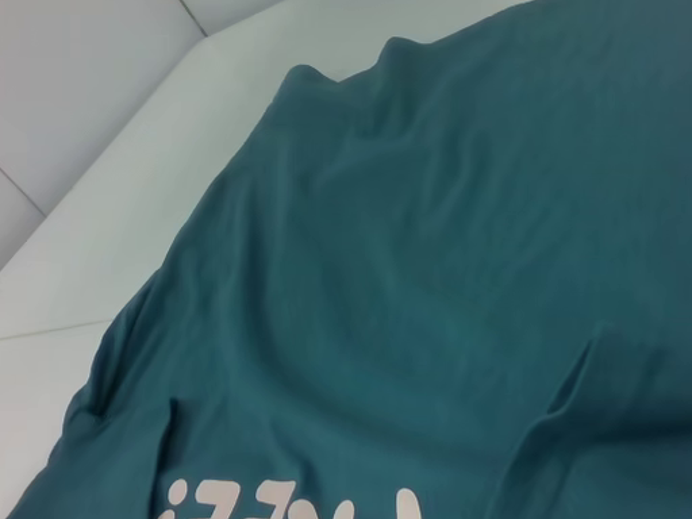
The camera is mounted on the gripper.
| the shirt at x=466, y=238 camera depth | 46 cm |
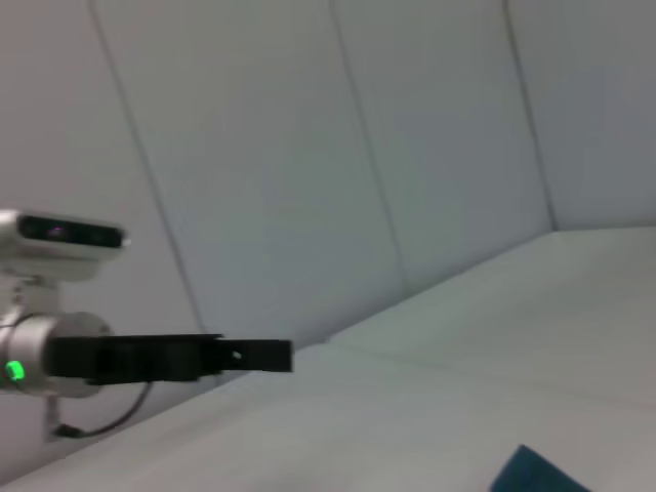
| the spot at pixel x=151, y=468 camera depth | 68 cm |
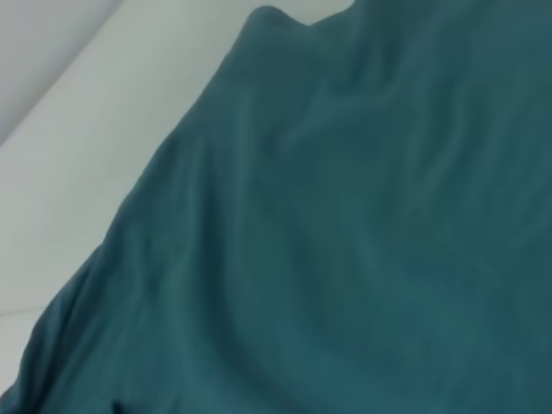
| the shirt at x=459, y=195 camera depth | 47 cm |
